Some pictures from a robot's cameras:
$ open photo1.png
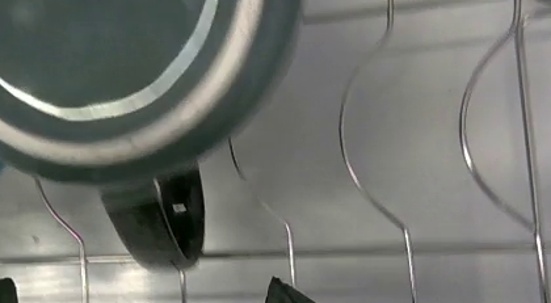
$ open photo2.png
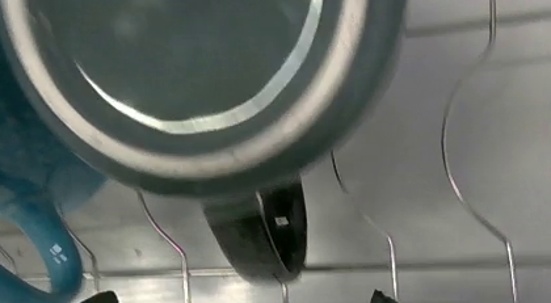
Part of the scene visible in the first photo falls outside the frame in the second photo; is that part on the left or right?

Right.

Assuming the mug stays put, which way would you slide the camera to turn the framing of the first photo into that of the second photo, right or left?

Left.

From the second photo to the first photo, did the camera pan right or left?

Right.

